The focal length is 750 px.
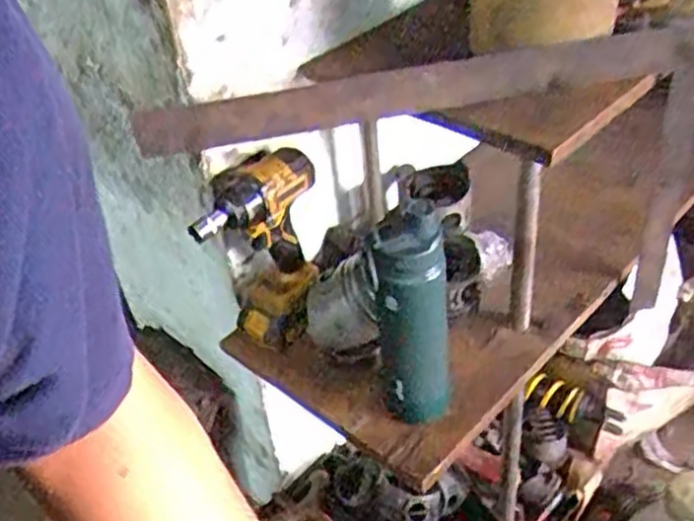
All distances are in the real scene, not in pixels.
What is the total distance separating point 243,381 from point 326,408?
0.274m

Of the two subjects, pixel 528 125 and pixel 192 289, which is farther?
pixel 192 289

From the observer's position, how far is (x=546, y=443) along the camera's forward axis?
1315 millimetres

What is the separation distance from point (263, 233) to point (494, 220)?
0.354 metres

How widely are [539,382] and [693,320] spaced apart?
32.6 centimetres

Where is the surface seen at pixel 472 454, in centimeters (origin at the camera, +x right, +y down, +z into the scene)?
(21.8, 33.6, 129.3)

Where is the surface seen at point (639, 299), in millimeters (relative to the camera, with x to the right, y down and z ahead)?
(408, 54, 1041)

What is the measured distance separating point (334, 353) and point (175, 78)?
0.367 metres

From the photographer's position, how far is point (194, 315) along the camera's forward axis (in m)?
1.098

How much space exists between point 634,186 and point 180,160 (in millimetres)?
588

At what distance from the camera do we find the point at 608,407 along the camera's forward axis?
4.313 feet

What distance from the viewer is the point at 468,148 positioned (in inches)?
40.67

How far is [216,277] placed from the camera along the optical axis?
1008mm

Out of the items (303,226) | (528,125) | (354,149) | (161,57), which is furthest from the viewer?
(303,226)

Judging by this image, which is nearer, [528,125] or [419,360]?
[528,125]

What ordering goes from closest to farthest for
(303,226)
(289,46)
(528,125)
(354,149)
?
(528,125), (289,46), (354,149), (303,226)

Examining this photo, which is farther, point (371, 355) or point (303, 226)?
point (303, 226)

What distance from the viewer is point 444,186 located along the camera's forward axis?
3.435ft

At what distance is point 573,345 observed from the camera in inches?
46.94

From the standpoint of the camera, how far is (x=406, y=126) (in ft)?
3.777

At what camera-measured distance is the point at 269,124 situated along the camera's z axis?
0.779m

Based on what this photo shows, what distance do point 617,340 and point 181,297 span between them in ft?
2.334

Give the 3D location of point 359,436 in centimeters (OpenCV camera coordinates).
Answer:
(1.5, 20.9, 88.7)
